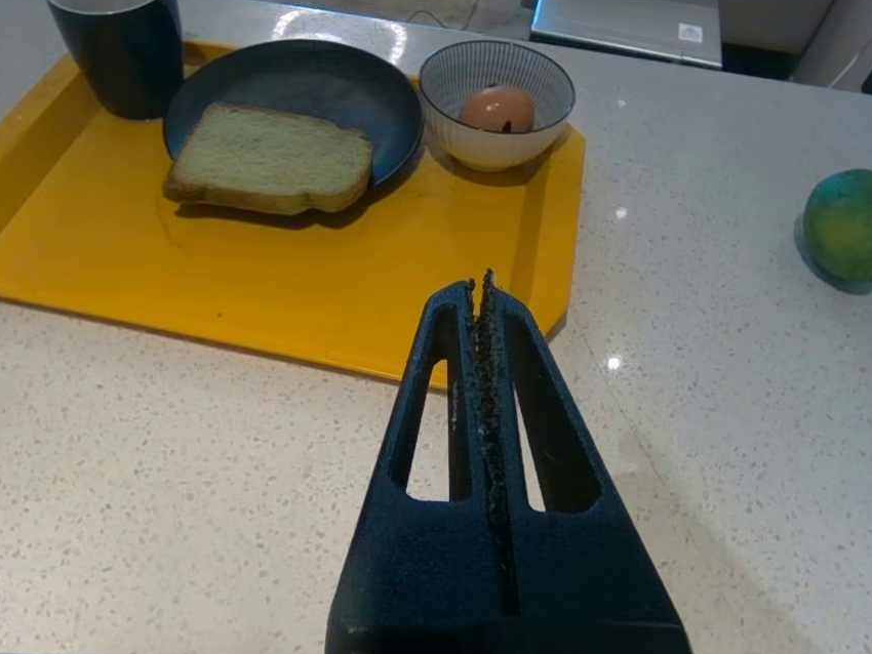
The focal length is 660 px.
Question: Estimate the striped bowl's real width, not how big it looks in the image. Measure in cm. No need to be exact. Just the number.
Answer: 11

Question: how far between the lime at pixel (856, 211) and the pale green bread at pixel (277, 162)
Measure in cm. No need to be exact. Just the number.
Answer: 39

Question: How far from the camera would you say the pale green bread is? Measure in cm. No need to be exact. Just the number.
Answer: 47

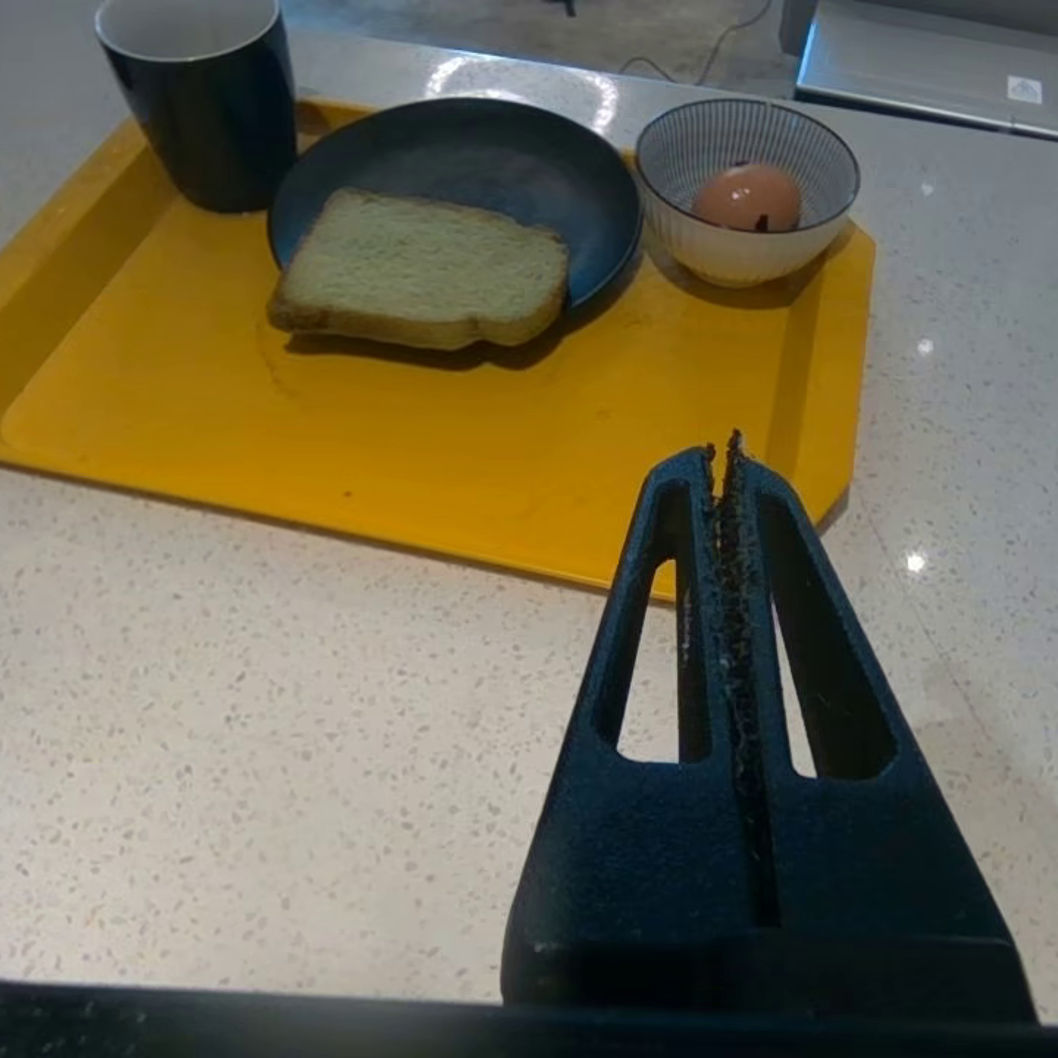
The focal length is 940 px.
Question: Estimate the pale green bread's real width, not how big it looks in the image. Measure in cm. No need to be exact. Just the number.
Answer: 14

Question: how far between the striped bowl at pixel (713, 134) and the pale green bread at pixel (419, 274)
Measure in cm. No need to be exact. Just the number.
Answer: 18

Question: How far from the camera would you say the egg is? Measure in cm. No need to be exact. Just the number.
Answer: 49

